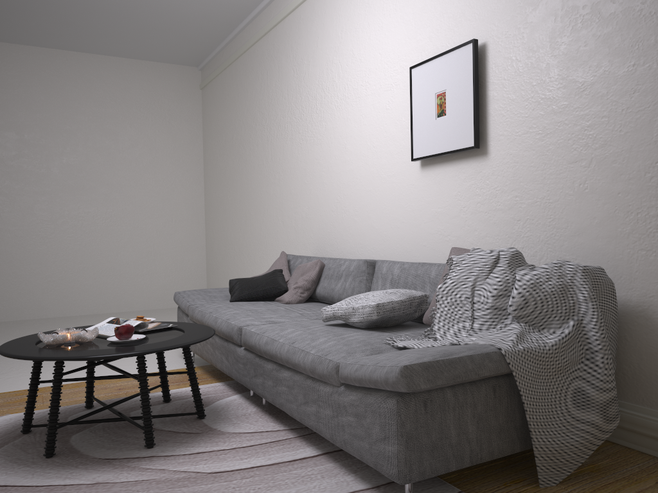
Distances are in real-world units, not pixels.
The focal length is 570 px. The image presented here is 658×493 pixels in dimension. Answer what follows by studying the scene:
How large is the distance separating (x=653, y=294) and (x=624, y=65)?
3.07ft

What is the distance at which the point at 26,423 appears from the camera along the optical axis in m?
2.63

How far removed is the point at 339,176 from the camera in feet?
14.5

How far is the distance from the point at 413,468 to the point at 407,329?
92 cm

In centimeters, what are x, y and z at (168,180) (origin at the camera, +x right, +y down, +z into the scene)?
(-241, -87, 747)

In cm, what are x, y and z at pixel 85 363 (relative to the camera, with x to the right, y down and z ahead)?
(-199, 86, 424)

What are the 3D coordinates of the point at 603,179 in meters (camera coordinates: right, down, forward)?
(1.07, -0.29, 2.42)

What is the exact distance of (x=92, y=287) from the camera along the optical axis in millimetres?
7029

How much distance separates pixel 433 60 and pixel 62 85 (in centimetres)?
539

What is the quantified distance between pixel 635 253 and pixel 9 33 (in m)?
6.74

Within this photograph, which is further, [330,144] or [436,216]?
[330,144]

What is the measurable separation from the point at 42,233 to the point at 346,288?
4844 millimetres

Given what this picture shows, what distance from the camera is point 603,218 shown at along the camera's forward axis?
2428mm

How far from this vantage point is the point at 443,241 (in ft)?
11.0

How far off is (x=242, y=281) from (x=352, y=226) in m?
0.90

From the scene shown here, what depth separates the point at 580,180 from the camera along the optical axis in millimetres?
2524

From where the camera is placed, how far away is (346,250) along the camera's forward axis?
14.4ft

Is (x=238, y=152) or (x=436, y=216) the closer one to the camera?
(x=436, y=216)

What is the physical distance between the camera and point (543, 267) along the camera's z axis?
2.29 m

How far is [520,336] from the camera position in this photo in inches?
80.7

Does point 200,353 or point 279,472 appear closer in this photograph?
point 279,472

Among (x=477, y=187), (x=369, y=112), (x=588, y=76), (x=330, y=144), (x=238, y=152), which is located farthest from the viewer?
(x=238, y=152)

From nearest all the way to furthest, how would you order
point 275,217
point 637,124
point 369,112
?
1. point 637,124
2. point 369,112
3. point 275,217
